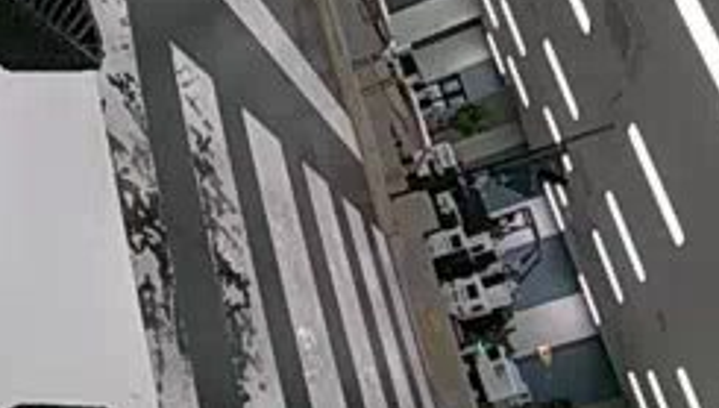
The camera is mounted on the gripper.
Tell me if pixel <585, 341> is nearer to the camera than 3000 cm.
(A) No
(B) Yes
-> B
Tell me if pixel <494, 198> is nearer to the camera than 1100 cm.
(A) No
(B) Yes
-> A
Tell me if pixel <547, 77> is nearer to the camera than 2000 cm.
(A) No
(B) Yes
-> B
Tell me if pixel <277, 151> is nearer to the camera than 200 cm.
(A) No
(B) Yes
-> A
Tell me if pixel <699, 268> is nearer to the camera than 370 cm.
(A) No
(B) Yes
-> A
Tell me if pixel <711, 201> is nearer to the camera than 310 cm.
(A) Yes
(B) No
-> B
